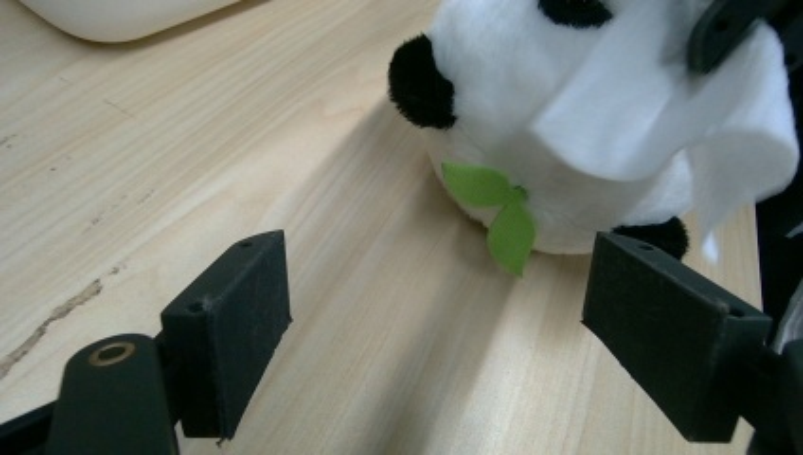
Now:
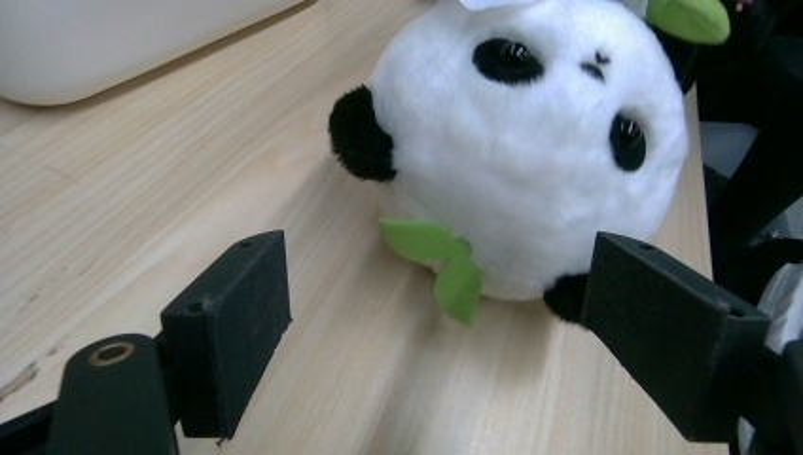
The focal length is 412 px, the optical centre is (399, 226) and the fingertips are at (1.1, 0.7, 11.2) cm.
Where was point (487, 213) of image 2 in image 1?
[547, 160]
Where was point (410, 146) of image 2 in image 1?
[471, 92]
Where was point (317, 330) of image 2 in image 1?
[357, 284]
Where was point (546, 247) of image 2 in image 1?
[605, 197]
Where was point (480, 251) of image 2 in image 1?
[536, 199]
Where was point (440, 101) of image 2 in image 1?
[504, 45]
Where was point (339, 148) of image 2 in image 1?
[399, 95]
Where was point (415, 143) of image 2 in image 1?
[478, 88]
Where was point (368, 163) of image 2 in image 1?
[428, 110]
